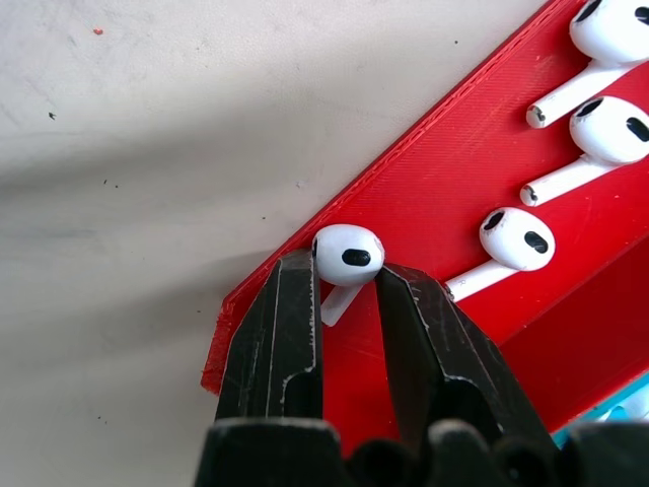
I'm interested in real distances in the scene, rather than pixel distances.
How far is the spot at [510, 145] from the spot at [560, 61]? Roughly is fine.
Around 0.02m.
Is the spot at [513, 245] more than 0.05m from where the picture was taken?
yep
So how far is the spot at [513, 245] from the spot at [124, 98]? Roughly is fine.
Roughly 0.10m.
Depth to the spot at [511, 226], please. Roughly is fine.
Depth: 0.10m.
